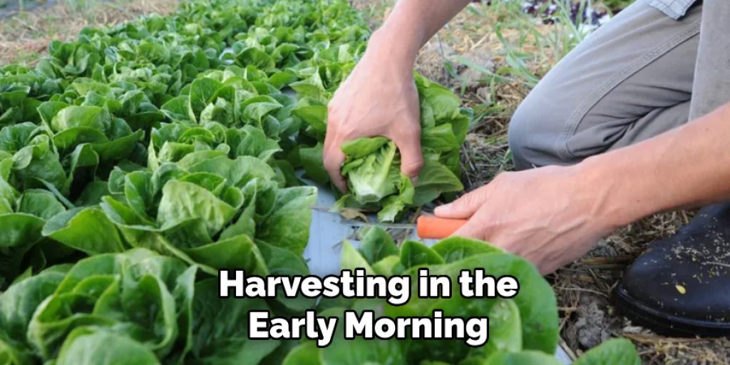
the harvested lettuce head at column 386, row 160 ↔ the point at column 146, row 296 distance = 14.7 inches
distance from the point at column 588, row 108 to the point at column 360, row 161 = 12.7 inches
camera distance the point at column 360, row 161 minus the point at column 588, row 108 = -6.7 inches
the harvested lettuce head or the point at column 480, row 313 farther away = The harvested lettuce head
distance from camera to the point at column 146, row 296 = 28.3 inches
